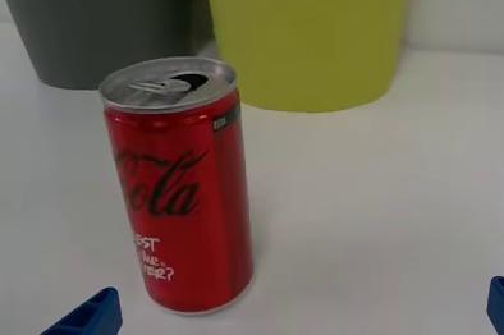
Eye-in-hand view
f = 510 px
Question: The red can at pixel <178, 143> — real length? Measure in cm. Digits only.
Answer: 11.0

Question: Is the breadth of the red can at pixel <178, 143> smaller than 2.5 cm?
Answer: No

